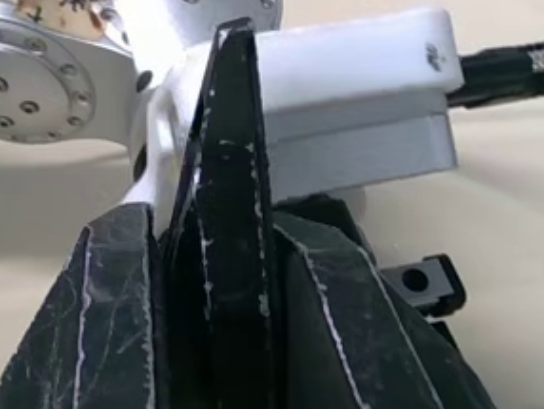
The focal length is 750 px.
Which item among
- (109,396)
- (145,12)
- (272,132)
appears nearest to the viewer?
(109,396)

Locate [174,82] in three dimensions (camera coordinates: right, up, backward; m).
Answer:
(-0.016, 0.020, -0.122)

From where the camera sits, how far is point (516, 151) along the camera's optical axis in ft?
0.974

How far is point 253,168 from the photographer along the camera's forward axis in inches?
3.26

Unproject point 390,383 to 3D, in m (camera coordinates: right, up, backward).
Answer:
(0.010, -0.015, -0.066)

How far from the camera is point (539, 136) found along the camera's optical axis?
305 millimetres

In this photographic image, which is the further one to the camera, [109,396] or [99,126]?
[99,126]

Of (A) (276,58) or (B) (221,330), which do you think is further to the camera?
(A) (276,58)

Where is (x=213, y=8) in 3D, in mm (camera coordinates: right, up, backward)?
(-15, 52, -197)

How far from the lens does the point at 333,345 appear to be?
0.068 metres

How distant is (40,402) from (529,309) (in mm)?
198

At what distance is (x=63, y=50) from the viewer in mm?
197

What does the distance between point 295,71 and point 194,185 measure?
0.035m

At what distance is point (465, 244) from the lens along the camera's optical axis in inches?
10.07

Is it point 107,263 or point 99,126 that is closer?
point 107,263

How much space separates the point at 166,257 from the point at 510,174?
221mm

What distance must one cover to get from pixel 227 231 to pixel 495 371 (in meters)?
0.156

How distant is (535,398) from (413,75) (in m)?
0.128

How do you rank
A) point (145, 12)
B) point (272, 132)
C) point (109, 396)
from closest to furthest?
point (109, 396) < point (272, 132) < point (145, 12)

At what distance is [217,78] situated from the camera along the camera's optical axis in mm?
85

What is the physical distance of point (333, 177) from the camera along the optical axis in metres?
0.115

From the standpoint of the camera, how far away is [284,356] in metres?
0.080
